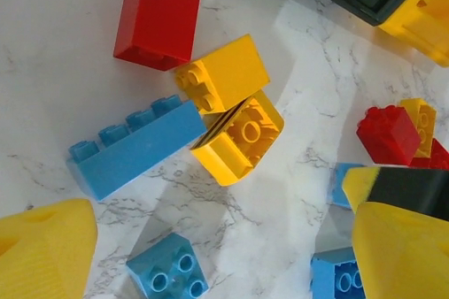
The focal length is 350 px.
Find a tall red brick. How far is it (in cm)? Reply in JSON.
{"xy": [156, 19], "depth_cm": 17.0}
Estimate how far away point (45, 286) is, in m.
0.071
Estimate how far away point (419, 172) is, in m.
0.191
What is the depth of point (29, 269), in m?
0.065
